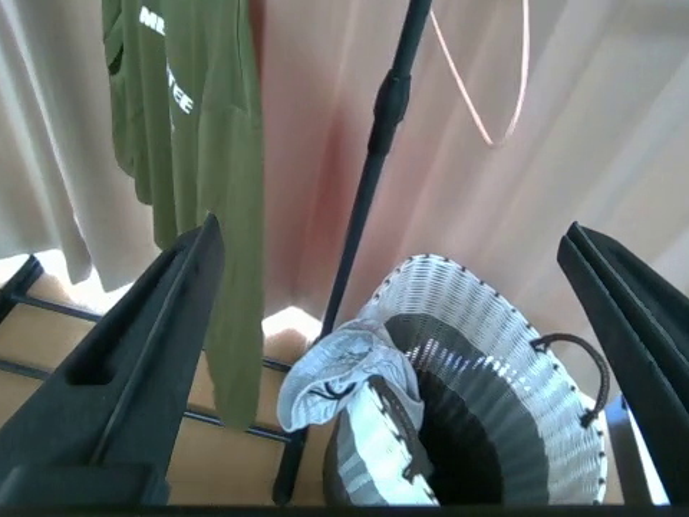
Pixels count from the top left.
Question: Say which is nearer to the lens: pixel <508, 184> or pixel <566, 478>. Use a full sentence.
Answer: Of pixel <566, 478> and pixel <508, 184>, the one nearer the lens is pixel <566, 478>.

Question: What depth does the camera see pixel <662, 32> at? A rough figure will do. Use a full sentence.
Answer: The estimated depth of pixel <662, 32> from the camera is 62 cm.

Question: How do pixel <415, 161> and pixel <584, 78> compare, which is closer to the camera? Use a full sentence.
Answer: Of pixel <415, 161> and pixel <584, 78>, the lower depth value goes to pixel <584, 78>.

Question: Measure pixel <566, 478> to pixel <662, 32>, straight line. A rough figure will do. Use a full sentence.
Answer: The Euclidean distance from pixel <566, 478> to pixel <662, 32> measures 65 cm.

